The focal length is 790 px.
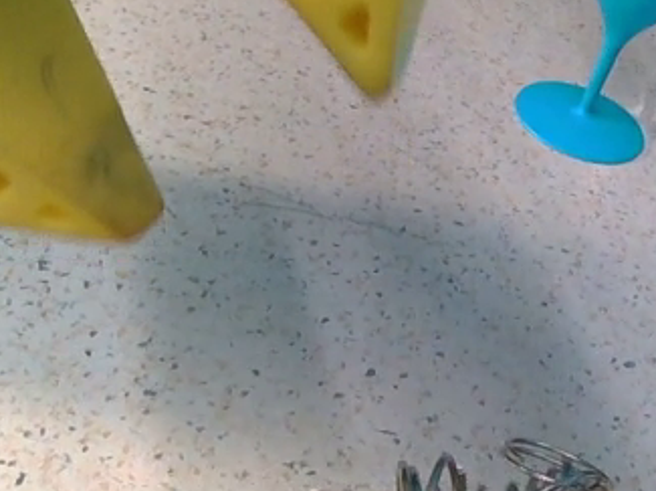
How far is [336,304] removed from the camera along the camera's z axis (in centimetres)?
30.1

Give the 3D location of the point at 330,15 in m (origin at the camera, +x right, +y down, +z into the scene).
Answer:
(0.000, -0.030, 0.104)

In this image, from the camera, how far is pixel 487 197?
0.36 meters

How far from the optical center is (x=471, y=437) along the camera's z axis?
26.4 centimetres

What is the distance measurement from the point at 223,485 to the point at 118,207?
121 millimetres

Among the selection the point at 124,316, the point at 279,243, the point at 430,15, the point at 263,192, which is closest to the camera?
the point at 124,316

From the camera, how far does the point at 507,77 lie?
45.1 cm

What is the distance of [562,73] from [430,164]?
5.70 inches

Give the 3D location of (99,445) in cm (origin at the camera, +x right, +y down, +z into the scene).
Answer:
(-6.8, 6.0, 24.3)

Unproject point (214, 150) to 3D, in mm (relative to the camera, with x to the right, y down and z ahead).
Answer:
(-49, -42, 357)

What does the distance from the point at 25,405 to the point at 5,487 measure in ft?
0.09

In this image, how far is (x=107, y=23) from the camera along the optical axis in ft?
1.38

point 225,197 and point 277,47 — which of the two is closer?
point 225,197

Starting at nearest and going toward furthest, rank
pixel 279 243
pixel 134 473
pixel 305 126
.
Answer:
1. pixel 134 473
2. pixel 279 243
3. pixel 305 126

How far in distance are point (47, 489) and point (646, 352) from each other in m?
0.22

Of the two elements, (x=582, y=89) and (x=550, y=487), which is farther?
(x=582, y=89)

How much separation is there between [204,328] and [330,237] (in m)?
0.07

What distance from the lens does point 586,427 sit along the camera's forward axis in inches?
10.81

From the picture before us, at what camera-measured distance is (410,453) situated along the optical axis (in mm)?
256

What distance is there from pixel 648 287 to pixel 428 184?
109 mm

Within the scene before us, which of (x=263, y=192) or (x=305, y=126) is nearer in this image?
(x=263, y=192)

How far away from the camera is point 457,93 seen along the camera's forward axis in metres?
0.43

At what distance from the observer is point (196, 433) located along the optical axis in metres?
0.25
